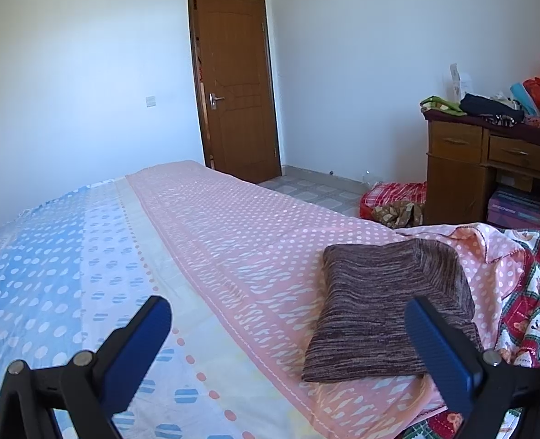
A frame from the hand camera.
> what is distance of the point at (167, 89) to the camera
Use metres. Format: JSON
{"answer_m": 2.210}
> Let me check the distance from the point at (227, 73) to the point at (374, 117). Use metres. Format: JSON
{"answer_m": 1.444}
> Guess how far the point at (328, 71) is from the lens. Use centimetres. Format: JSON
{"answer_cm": 220.1}
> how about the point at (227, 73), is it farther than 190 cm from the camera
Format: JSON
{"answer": true}
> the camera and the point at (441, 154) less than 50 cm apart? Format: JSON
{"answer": false}
